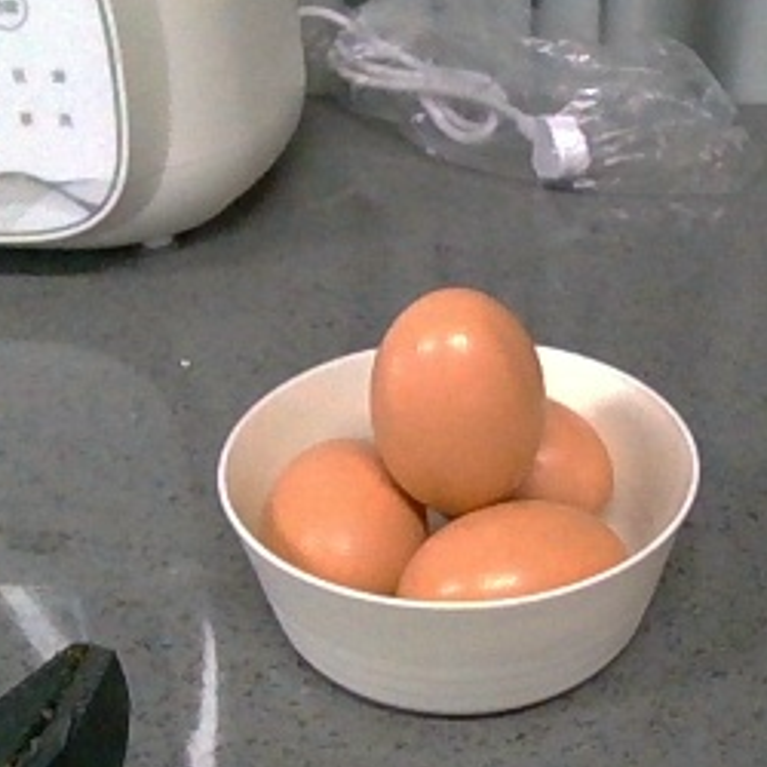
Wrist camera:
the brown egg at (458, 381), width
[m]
I'd say 0.041m.
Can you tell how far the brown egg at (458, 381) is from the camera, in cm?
28.2cm, roughly.
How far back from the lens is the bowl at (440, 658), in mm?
About 268mm from the camera.
